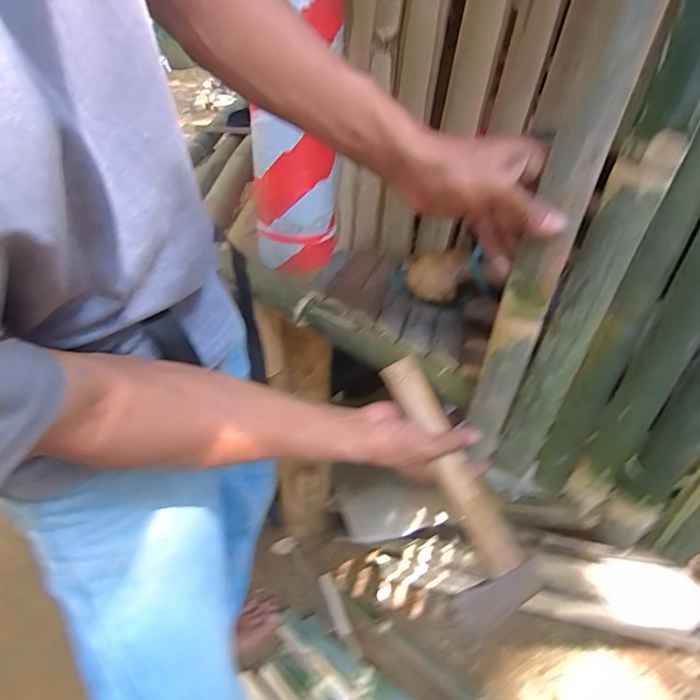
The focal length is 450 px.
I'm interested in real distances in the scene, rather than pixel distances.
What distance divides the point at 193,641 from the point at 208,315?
12.23 inches

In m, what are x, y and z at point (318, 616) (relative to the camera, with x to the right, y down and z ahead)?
(-0.066, 0.564, 0.945)

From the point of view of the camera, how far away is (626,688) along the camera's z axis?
2.866 feet

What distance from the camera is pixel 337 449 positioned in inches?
15.95

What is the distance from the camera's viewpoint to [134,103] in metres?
0.252

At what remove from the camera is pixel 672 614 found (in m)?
0.961

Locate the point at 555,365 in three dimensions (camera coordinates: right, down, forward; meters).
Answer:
(0.176, 0.013, 0.383)

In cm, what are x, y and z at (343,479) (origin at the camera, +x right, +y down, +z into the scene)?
(-1.5, 29.6, 101.9)

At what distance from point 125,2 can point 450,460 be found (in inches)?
17.06

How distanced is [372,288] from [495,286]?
0.158 metres

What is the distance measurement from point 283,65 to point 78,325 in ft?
0.771

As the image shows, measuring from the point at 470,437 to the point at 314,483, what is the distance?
542 mm

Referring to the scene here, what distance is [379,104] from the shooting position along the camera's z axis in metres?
0.324

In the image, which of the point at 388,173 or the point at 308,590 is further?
the point at 308,590

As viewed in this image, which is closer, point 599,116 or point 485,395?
point 599,116

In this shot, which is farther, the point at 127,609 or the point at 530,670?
the point at 530,670

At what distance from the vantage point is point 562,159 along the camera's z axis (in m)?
0.325

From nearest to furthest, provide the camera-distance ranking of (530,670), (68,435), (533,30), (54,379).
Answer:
(54,379), (68,435), (533,30), (530,670)

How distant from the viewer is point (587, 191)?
319 millimetres

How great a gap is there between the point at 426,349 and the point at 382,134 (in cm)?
23.7

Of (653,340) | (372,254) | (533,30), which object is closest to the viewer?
(653,340)

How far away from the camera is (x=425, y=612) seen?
0.961 meters

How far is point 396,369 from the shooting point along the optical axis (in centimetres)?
47.0
